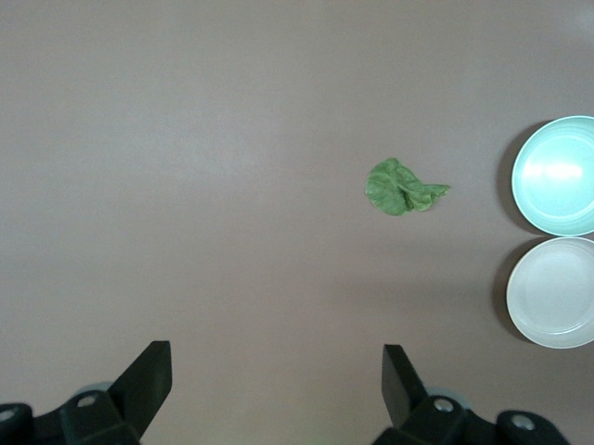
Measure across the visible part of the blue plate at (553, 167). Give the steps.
Actual size ≈ 18.7 cm
Opposite edges: (552, 121), (552, 234)
Size in the image = 234 - 121 = 113 px
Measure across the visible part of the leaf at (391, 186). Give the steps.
Actual size ≈ 12.1 cm
Opposite edges: (368, 174), (430, 206)
Size in the image = sqrt((430 - 368)^2 + (206 - 174)^2) = 70 px
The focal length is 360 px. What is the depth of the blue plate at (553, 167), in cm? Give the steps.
Depth = focal length * actual size / size in the image = 360 * 18.7 / 113 = 59.6 cm
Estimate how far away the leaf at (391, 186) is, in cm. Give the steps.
Depth = focal length * actual size / size in the image = 360 * 12.1 / 70 = 62.2 cm
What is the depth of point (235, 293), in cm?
65.5
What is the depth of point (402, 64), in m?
0.602
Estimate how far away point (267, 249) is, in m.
0.644
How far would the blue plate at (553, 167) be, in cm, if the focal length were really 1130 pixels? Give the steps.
Depth = focal length * actual size / size in the image = 1130 * 18.7 / 113 = 187.0 cm
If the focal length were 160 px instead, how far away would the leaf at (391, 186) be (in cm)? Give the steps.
Depth = focal length * actual size / size in the image = 160 * 12.1 / 70 = 27.7 cm
